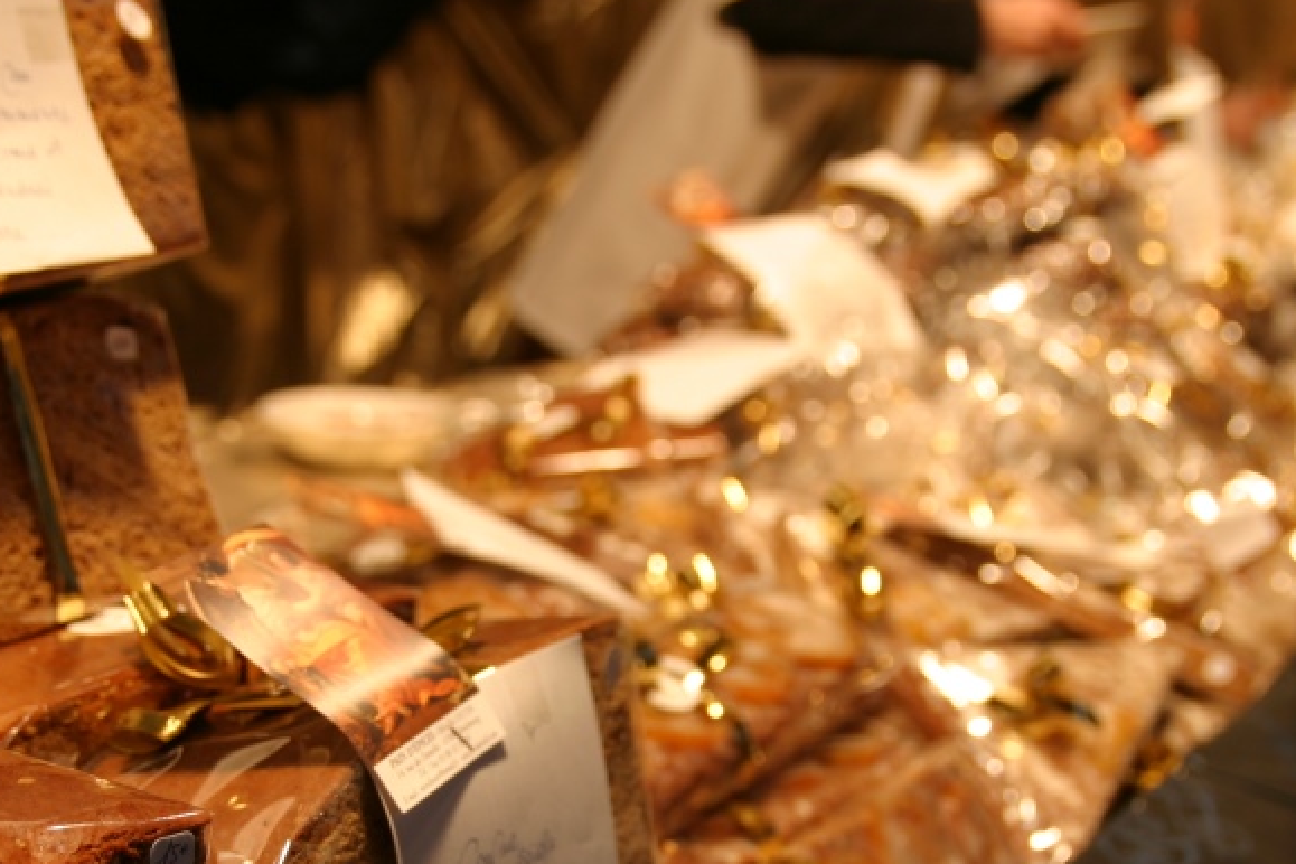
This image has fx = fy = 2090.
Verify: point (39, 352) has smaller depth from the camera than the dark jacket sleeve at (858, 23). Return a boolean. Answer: true
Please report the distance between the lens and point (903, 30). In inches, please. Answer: 75.7 inches
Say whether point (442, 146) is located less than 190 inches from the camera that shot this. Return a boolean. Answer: true
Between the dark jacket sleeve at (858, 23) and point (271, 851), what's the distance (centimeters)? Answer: 153.7 centimeters
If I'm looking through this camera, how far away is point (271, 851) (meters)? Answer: 0.590 meters
